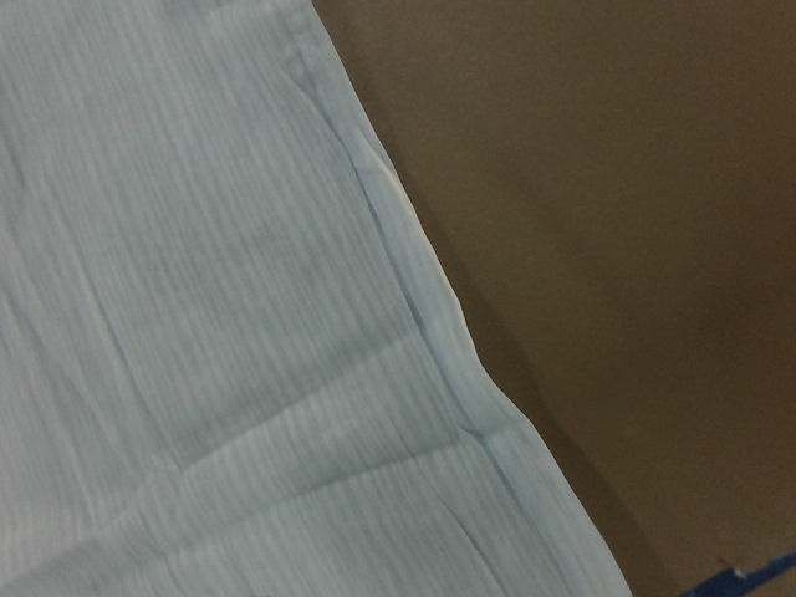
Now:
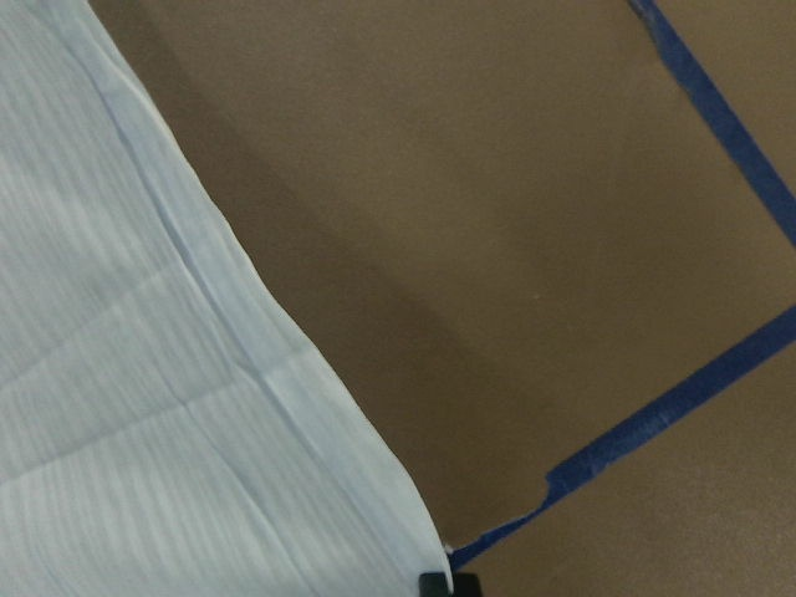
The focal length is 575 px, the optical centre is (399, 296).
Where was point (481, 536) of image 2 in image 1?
[768, 565]
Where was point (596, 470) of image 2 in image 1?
out of view
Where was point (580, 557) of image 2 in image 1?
out of view
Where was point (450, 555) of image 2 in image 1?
[735, 582]
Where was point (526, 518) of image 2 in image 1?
out of view
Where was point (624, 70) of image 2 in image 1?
out of view
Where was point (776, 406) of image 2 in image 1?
out of view
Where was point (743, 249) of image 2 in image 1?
out of view
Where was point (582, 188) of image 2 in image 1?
out of view
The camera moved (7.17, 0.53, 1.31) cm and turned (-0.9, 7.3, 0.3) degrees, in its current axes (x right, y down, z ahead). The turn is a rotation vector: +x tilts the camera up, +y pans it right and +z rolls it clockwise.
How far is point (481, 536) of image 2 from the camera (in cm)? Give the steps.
Same point in image 1: (768, 565)
Lens distortion: small
Corrected for the turn = (768, 565) rotated by (0.9, -7.3, -0.3) degrees = (671, 535)
Shift in x = 671 - 481 = 190 px
Pixels from centre = 671 - 399 = 272 px
Depth = (focal length × move right - pixels from centre × move ahead) / shift = (575 × 7.17 - 272 × 1.31) / 190 = (4122.75 - 356.32) / 190 = 3766.43 / 190 = 19.8 cm
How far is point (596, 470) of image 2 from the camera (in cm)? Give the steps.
Same point in image 1: out of view, so can't triangulate
Estimated depth ≈ 19.6 cm
